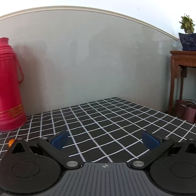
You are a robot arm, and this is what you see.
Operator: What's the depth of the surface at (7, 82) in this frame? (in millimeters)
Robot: 303
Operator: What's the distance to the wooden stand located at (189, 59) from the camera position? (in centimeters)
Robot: 58.4
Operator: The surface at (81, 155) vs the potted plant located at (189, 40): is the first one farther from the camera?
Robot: Nope
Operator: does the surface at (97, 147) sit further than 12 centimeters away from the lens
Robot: Yep
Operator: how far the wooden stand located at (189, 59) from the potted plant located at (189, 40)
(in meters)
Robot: 0.171
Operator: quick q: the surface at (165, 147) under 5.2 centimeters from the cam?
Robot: Nope
